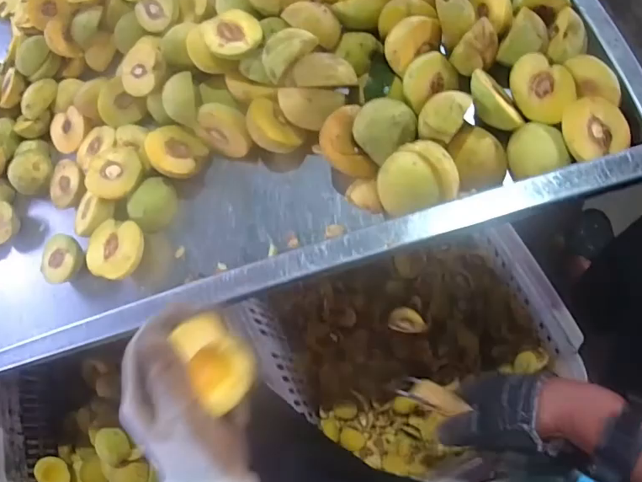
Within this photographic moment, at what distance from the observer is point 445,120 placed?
421 millimetres

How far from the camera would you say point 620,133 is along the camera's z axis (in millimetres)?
396

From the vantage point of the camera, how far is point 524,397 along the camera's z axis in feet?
1.206

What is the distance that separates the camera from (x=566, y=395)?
0.348m

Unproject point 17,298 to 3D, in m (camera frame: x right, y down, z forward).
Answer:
(-0.398, 0.067, 0.595)

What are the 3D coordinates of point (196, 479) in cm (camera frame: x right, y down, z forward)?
(-7.7, 15.1, 29.6)

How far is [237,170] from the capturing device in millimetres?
524

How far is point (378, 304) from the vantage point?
0.704 meters

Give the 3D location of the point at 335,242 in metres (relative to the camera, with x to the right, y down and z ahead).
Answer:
(0.012, 0.001, 0.433)

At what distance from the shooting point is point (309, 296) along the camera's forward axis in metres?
0.767

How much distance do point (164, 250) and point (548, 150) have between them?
1.329ft

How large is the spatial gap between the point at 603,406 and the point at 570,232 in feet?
1.604

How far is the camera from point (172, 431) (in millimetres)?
289

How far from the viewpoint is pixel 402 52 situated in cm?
45.9
